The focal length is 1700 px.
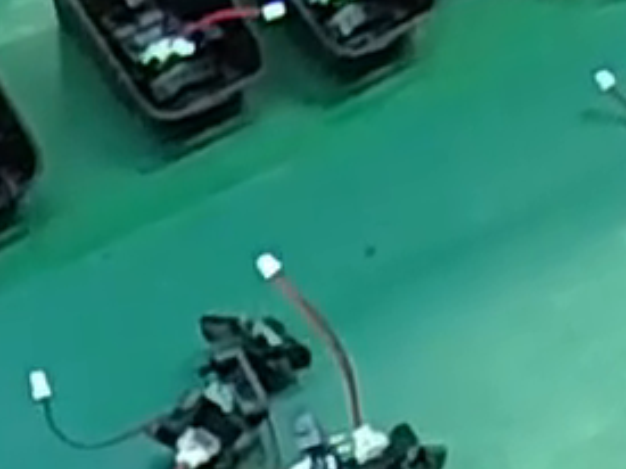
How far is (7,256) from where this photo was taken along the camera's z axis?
45.8 centimetres

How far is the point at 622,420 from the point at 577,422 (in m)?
0.012

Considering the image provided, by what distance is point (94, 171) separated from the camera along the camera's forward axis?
484 mm

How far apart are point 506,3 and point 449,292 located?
0.399 ft

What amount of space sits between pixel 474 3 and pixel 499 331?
0.129 metres

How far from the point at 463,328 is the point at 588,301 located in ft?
0.117

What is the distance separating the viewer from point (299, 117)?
1.637ft

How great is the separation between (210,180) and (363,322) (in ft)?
0.222

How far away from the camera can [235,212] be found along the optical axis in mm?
469

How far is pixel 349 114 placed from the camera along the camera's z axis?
1.631 feet

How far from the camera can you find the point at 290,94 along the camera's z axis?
50.5 cm

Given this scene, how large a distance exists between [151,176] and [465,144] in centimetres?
9.0

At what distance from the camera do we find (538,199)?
0.475 metres

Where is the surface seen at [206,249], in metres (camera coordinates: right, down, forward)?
(-0.029, 0.004, 0.459)

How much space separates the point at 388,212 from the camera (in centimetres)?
46.8

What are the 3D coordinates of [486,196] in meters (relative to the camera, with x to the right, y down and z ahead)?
(0.048, -0.010, 0.474)

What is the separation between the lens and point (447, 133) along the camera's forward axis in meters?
0.491

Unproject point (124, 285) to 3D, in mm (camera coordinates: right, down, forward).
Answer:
(-50, 14, 450)
